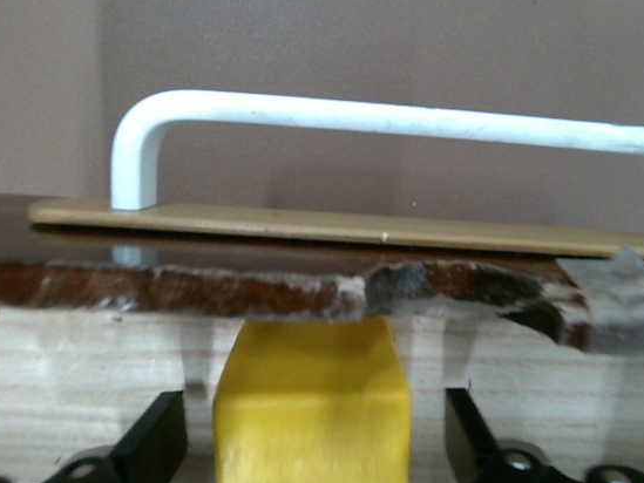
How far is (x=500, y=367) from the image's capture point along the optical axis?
16.0 cm

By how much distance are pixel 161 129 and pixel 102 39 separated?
0.171 metres

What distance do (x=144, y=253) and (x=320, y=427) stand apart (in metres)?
0.056

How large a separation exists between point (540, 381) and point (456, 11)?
19.1 cm

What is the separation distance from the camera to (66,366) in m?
0.155

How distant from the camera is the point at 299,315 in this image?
86 millimetres

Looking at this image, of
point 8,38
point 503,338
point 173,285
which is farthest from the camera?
point 8,38

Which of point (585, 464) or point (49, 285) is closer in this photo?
point (49, 285)

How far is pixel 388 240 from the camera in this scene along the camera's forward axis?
0.356ft

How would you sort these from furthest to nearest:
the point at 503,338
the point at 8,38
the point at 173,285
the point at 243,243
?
1. the point at 8,38
2. the point at 503,338
3. the point at 243,243
4. the point at 173,285

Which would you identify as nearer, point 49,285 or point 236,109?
point 49,285

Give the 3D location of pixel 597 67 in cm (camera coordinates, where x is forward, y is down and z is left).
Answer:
(24.5, -9.8, -15.6)

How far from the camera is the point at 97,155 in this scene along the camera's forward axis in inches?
10.19

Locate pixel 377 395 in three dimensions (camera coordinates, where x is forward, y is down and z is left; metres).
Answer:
(0.106, 0.036, -0.013)

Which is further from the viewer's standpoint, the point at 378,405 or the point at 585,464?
the point at 585,464

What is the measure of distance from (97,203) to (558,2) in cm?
25.0

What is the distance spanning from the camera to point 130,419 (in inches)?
6.28

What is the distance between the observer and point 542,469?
0.330ft

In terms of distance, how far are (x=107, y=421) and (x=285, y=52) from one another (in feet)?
0.630

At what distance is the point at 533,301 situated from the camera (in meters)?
0.094

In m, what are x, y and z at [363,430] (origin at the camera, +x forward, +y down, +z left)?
(0.107, 0.045, -0.010)

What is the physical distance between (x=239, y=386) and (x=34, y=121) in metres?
0.224

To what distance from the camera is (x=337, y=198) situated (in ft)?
0.875
